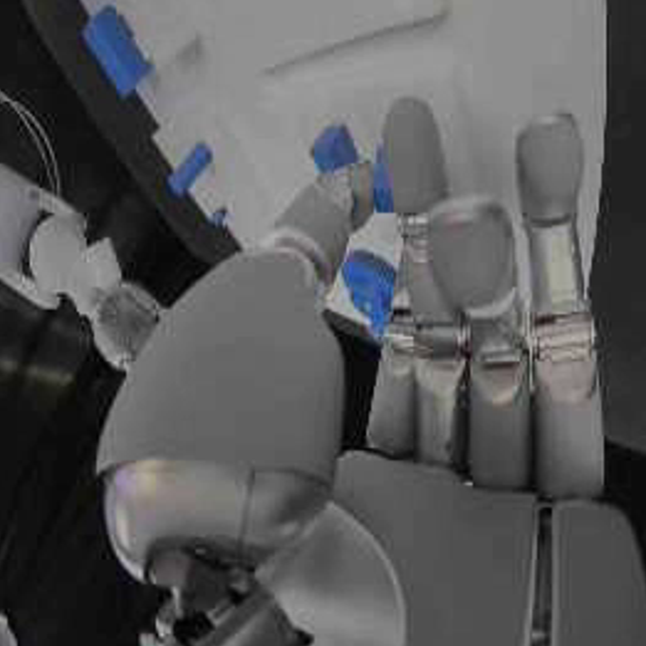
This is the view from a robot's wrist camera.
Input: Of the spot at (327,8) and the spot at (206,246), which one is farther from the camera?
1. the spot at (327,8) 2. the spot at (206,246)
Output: 2
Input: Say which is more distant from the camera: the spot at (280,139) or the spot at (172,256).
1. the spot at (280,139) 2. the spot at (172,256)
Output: 2
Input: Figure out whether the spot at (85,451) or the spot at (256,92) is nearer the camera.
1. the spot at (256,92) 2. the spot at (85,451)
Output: 1
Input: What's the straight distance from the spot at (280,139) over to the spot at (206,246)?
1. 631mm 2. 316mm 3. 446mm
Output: 3
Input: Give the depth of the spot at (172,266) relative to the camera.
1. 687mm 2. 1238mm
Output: 2
